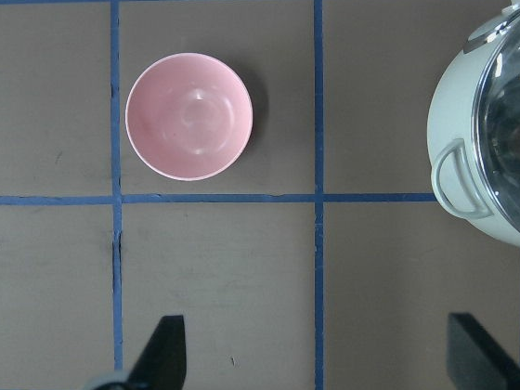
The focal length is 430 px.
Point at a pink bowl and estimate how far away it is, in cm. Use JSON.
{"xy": [189, 110], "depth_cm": 50.1}
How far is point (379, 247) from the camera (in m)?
0.503
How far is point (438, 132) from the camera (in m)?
0.429
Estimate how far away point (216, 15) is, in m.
0.504
